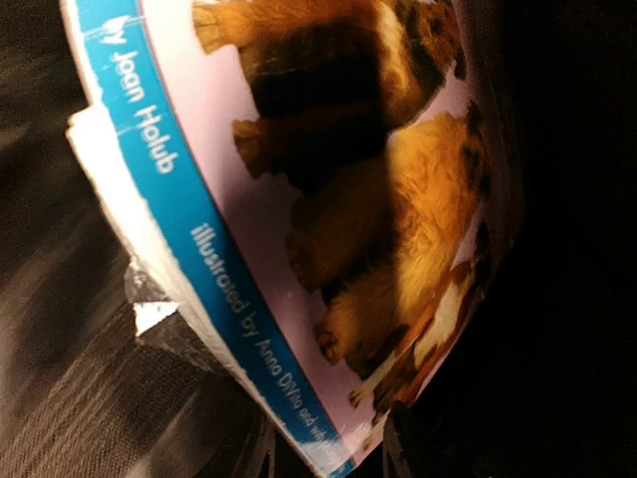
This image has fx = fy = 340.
Where along the depth axis is pixel (x=412, y=429), counting from the camera?
A) 2.8 inches B) 4.5 inches C) 1.8 inches D) 1.1 inches
A) 2.8 inches
Find the depth of pixel (x=246, y=458).
A) 1.6 inches B) 2.5 inches
B) 2.5 inches
Compute the norm of the vector from pixel (x=412, y=429) to pixel (x=246, y=458).
A) 1.6 inches B) 0.7 inches
A) 1.6 inches
